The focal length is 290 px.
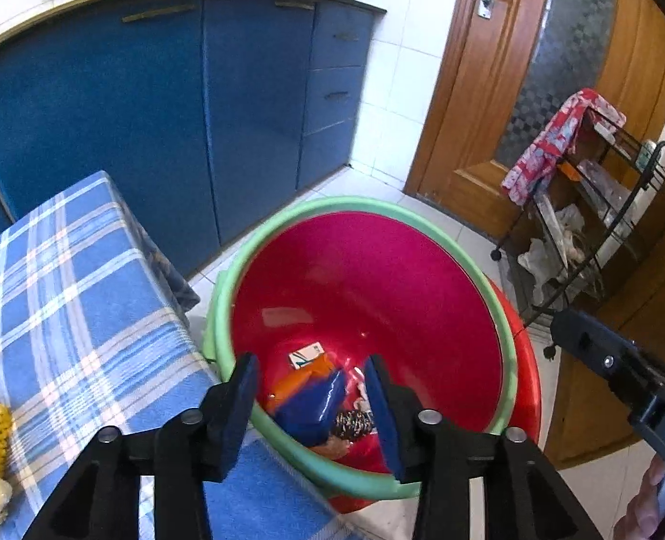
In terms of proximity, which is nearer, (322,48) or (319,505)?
(319,505)

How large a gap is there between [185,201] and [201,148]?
0.136 meters

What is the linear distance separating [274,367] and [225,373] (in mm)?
246

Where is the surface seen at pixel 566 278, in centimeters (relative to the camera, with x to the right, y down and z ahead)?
(65.6, 1.3, 63.0)

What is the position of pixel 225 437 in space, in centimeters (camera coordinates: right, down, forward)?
(-3.0, 4.7, 6.9)

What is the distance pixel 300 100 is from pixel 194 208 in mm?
464

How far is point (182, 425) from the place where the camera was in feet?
0.218

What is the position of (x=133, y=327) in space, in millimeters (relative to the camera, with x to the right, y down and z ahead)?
(-120, 34, 146)

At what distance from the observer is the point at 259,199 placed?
0.915 meters

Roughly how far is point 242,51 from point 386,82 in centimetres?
69.6

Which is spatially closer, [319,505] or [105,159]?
[319,505]

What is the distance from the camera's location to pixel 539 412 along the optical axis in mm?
210

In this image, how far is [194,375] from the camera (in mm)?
137

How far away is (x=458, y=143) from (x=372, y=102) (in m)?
0.394

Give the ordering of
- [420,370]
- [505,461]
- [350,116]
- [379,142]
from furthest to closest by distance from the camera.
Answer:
[379,142]
[350,116]
[420,370]
[505,461]

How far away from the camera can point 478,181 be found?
1.062 m

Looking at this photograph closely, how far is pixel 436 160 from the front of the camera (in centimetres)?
111.0

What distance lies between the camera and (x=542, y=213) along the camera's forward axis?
778 mm

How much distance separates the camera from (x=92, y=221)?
0.199 meters

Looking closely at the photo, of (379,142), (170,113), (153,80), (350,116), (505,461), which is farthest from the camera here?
(379,142)

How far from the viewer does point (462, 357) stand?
0.276m

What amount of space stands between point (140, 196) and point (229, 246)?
1.339 ft

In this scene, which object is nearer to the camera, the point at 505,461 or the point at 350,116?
the point at 505,461
